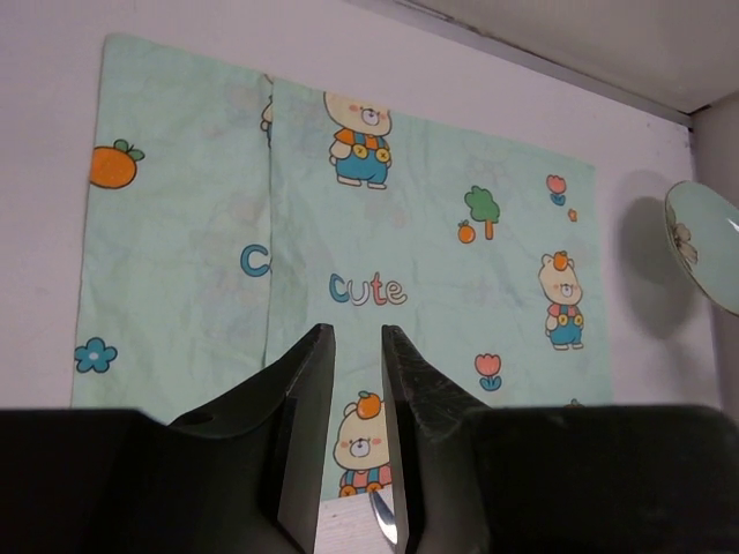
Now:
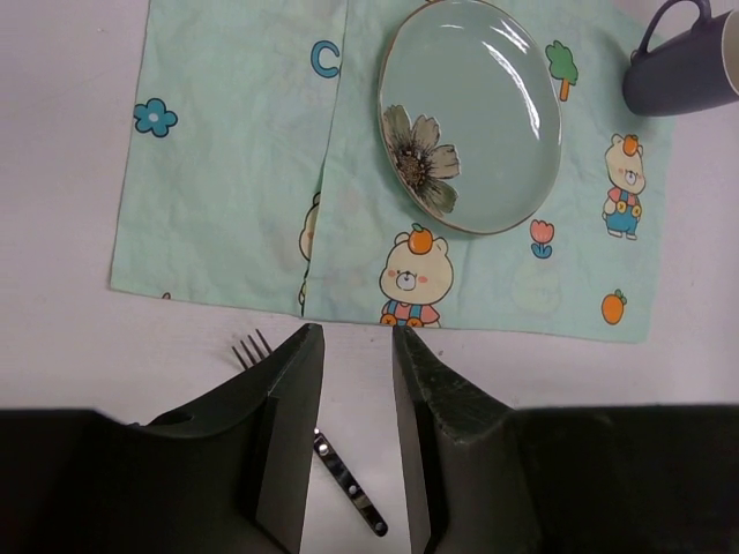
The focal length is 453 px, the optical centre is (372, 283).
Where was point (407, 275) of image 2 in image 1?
[360, 442]
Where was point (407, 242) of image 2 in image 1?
[355, 411]
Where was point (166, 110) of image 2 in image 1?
[106, 346]
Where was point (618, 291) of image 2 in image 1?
[574, 401]
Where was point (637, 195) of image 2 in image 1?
[576, 305]
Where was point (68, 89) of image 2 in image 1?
[9, 351]
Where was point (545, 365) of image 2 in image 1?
hidden
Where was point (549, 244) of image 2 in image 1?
[497, 374]
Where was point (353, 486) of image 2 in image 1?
out of view
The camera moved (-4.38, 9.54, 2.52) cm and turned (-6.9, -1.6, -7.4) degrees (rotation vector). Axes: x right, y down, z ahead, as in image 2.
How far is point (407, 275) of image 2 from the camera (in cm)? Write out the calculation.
In image 1: (360, 442)
Lens distortion: small
Without the rotation = (360, 442) rotated by (6.9, 1.6, 7.4) degrees = (357, 381)
Disparity in y = 381 − 275 = 106 px
Pixels from centre = 381 − 283 = 98 px
Depth = (focal length × move down − pixels from centre × move ahead) ÷ disparity = (453 × 9.54 − 98 × 2.52) ÷ 106 = (4321.62 − 246.96) ÷ 106 = 4074.66 ÷ 106 = 38.4 cm
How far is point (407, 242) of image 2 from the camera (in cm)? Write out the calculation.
In image 1: (355, 411)
Lens distortion: small
Without the rotation = (355, 411) rotated by (6.9, 1.6, 7.4) degrees = (355, 351)
Disparity in y = 351 − 242 = 109 px
Pixels from centre = 351 − 283 = 68 px
Depth = (focal length × move down − pixels from centre × move ahead) ÷ disparity = (453 × 9.54 − 68 × 2.52) ÷ 109 = (4321.62 − 171.36) ÷ 109 = 4150.26 ÷ 109 = 38.1 cm
